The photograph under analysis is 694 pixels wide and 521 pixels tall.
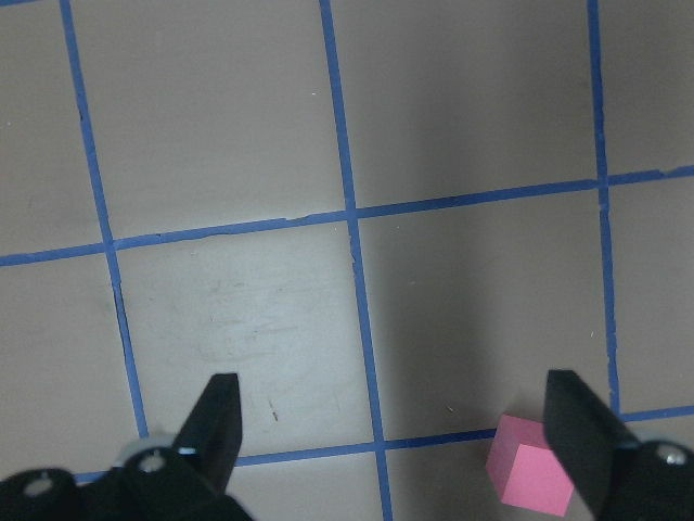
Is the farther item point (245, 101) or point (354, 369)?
point (354, 369)

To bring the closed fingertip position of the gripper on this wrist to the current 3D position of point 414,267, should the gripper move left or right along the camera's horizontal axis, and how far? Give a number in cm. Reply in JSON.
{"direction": "right", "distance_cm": 4.6}

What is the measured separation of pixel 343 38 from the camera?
0.466m

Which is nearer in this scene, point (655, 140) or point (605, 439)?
point (605, 439)

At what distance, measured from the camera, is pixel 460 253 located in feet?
1.613

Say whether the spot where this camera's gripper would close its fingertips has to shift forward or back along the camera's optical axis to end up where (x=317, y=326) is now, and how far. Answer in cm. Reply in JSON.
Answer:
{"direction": "forward", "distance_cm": 34.5}

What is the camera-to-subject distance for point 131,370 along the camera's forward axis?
513 millimetres

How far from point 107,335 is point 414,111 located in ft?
1.226

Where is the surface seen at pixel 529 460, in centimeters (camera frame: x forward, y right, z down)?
(45.3, 15.6, 18.1)

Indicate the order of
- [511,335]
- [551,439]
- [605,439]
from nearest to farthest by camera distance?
1. [605,439]
2. [551,439]
3. [511,335]

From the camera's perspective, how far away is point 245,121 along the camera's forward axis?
477mm

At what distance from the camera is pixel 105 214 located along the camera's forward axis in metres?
0.491

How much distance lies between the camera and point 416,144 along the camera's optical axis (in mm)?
478

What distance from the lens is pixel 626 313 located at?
0.497 meters

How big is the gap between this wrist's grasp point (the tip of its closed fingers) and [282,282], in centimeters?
35.0

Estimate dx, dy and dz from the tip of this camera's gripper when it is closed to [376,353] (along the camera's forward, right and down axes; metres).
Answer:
(0.348, 0.010, 0.056)

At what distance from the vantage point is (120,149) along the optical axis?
1.583 feet

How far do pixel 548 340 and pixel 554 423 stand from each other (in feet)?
1.285

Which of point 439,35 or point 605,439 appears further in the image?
point 439,35

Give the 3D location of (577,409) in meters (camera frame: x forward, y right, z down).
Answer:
(0.122, 0.053, 0.036)

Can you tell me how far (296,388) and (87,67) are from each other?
366 millimetres

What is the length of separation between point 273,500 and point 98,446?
19.1 cm

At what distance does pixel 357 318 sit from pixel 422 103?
0.704 ft

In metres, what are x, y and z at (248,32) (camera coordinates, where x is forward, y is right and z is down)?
(0.466, -0.098, -0.209)

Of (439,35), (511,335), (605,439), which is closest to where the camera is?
(605,439)

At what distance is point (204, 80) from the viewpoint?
473 mm

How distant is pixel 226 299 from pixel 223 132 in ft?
0.525
